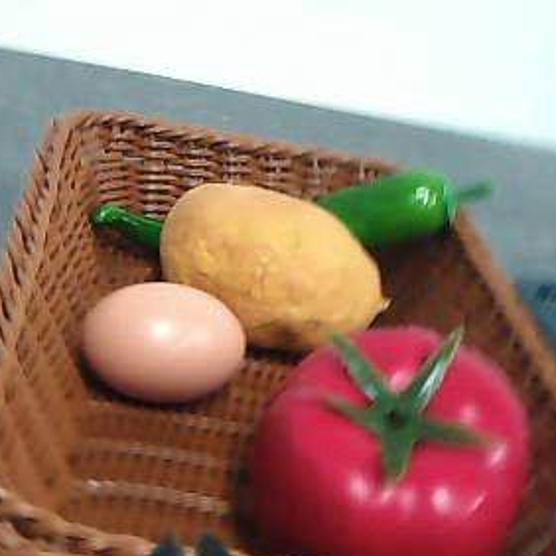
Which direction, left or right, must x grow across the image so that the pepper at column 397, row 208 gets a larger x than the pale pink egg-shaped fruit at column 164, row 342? Right.
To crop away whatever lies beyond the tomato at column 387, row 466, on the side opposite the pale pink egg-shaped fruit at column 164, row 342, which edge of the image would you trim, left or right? Right.
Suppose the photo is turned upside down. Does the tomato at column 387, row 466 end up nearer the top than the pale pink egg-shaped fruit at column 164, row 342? Yes.
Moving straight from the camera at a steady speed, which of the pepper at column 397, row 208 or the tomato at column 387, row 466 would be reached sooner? The tomato.
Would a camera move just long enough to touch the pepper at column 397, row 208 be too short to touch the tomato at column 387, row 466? No.
